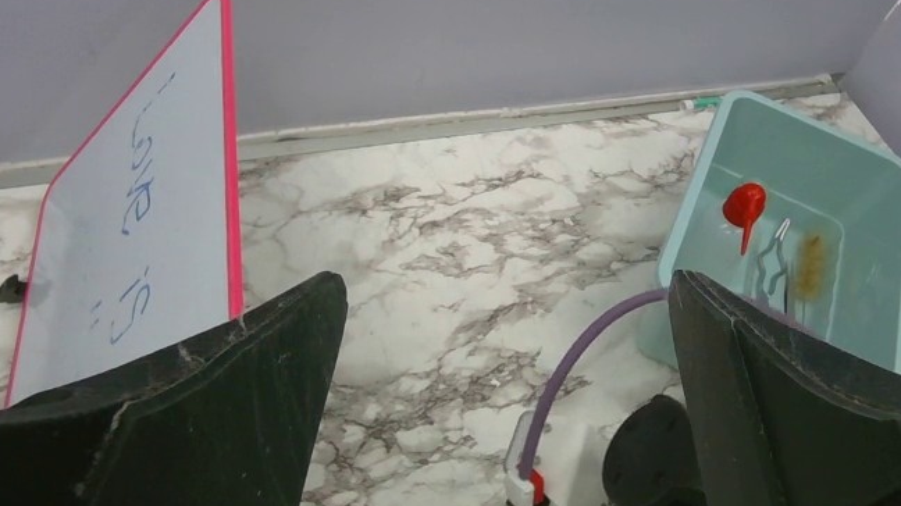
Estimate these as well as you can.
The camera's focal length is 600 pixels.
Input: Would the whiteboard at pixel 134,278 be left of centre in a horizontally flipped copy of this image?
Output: No
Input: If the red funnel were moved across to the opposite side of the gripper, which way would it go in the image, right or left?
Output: Left
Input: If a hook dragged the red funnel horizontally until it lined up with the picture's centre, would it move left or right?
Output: Left
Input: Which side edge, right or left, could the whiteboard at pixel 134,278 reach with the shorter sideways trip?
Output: Left
